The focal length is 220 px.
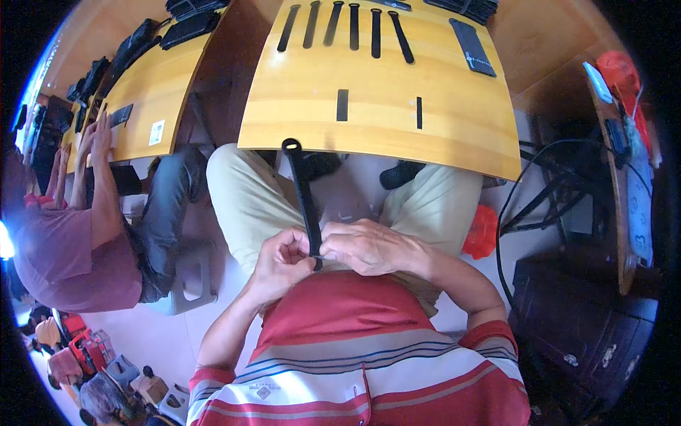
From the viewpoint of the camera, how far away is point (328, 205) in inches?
33.93

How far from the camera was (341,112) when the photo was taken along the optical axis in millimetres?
359

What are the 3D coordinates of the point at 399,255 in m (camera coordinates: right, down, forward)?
(0.090, 0.056, 0.296)

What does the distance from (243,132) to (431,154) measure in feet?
1.15

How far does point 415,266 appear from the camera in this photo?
0.30 meters

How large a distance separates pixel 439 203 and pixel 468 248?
0.64 meters

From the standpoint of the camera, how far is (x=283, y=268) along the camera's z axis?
11.52 inches

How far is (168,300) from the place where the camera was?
56.8 cm

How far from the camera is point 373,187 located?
0.87 metres

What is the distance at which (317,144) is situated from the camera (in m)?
0.36

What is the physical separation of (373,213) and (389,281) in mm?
532

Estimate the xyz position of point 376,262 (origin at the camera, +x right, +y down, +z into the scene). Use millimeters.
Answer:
(56, 62, 289)

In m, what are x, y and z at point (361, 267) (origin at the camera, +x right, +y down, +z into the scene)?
(0.036, 0.070, 0.297)

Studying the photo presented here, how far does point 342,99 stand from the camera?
1.179 feet

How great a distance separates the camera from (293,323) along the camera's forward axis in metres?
0.29
